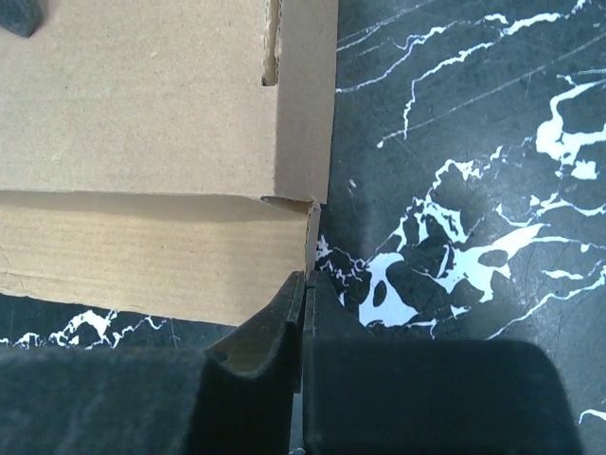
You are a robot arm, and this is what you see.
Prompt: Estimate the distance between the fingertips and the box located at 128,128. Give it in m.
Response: 0.076 m

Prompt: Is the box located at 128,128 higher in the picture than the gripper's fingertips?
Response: yes

